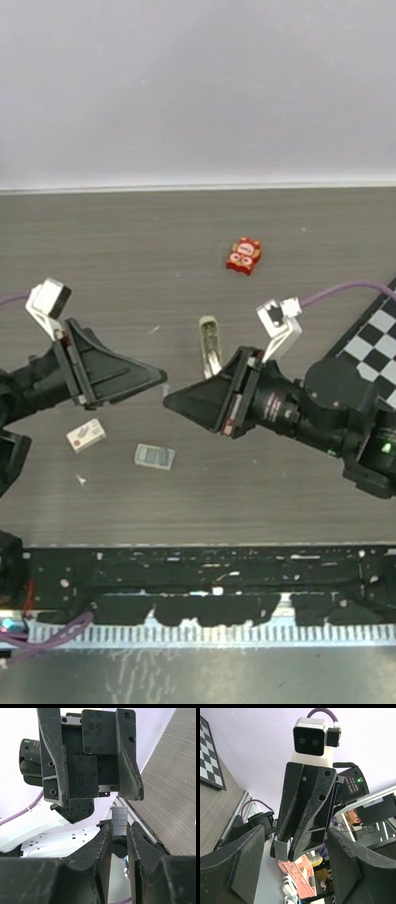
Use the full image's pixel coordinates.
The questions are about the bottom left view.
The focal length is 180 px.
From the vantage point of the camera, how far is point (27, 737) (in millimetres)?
591

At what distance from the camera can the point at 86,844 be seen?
101 millimetres

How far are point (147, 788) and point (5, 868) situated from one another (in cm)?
58.4

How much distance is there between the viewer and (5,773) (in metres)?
0.630

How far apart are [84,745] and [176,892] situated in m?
0.187

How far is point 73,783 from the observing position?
0.197 meters

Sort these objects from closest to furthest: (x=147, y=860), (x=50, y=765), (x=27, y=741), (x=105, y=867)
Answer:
(x=147, y=860) → (x=105, y=867) → (x=50, y=765) → (x=27, y=741)

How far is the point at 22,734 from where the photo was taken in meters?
0.585

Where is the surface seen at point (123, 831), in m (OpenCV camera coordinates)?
(0.021, 0.021, 0.144)

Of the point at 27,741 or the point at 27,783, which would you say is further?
the point at 27,783

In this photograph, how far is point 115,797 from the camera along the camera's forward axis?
77.8cm

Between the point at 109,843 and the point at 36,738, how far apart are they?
0.570 meters

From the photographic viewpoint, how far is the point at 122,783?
18.0cm

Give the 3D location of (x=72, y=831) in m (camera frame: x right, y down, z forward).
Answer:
(-0.062, 0.065, 0.458)

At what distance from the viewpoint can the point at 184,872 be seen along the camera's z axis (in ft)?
0.098

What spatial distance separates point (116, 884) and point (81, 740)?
506mm

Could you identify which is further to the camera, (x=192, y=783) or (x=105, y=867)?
(x=192, y=783)
